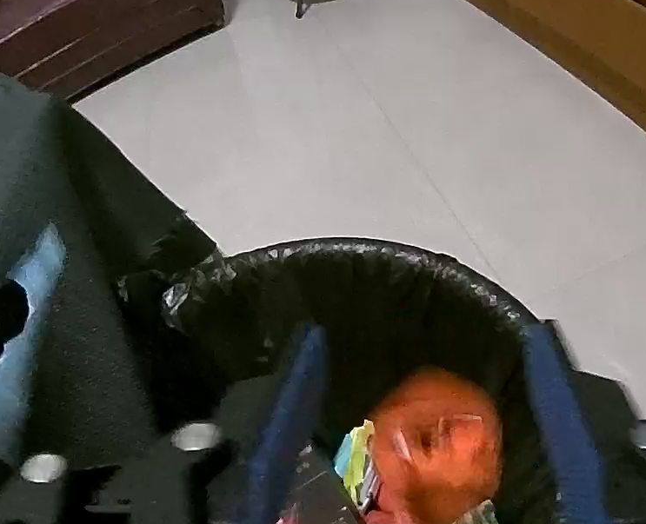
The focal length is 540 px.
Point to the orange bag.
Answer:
(445, 441)

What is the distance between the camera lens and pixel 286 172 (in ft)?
3.587

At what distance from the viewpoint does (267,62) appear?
141.6 centimetres

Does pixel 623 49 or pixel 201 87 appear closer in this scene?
pixel 623 49

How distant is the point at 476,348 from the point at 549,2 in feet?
3.577

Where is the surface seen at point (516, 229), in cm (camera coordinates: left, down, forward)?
(-32.6, -5.2, 86.4)

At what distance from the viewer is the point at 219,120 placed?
1.272m

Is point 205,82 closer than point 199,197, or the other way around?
point 199,197

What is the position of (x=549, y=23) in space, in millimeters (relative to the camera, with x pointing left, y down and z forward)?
(-516, -560, 1082)

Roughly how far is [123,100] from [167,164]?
1.356ft

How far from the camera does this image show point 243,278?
0.958ft

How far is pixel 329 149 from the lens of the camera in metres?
1.113

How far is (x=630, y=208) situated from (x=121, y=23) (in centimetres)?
146.0

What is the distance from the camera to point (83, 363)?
210mm

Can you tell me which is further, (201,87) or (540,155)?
(201,87)

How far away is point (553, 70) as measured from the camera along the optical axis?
3.733 ft

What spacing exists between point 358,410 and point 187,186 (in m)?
0.906

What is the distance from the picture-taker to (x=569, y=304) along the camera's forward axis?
0.745m
